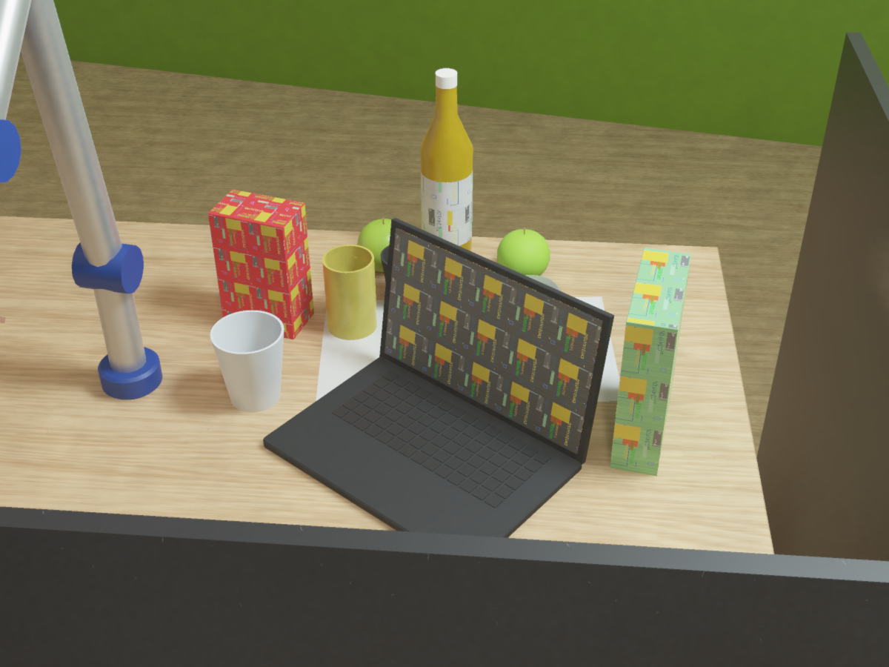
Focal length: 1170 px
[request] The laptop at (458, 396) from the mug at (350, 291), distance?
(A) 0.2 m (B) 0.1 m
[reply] (A)
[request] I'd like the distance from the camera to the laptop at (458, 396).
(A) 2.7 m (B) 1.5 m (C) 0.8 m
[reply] (B)
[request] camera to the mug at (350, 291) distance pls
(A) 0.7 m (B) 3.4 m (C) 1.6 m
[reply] (C)
